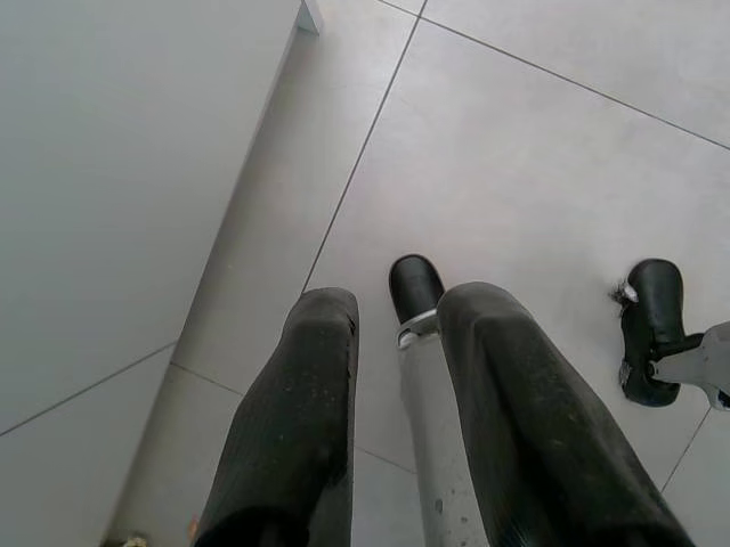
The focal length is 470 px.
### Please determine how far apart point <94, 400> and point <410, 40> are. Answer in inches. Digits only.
22.5

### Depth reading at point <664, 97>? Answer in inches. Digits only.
23.7

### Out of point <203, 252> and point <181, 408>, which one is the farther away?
point <181, 408>

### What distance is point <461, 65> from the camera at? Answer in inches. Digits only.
24.2

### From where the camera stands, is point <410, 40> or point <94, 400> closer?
point <94, 400>

